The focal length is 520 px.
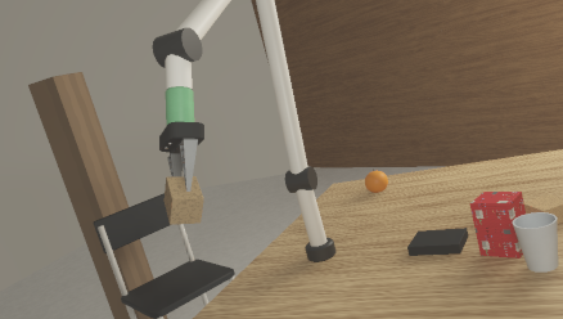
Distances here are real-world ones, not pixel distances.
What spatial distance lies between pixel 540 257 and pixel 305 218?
512 millimetres

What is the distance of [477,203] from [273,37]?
56.5 cm

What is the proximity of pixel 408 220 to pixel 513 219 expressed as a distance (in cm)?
38.3

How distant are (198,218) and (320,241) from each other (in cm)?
47.7

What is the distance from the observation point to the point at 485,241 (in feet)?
3.264

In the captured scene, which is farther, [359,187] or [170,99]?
[359,187]

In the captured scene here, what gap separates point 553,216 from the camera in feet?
2.919

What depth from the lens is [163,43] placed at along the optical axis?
0.833 meters

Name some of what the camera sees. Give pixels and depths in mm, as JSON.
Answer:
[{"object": "cup", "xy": [537, 239], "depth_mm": 867}, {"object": "box", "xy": [183, 201], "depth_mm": 776}]

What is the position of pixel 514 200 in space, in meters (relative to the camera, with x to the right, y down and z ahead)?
(0.435, 0.075, 0.954)

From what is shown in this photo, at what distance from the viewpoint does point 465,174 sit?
154.9 centimetres

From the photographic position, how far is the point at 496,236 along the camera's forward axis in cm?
97.4

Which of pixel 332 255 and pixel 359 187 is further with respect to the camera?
pixel 359 187

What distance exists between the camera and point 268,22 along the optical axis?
1173mm

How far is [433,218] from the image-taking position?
127.7cm

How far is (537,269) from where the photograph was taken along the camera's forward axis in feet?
2.918

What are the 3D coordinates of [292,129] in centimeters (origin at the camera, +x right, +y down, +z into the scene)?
(2.6, -6.8, 118.1)
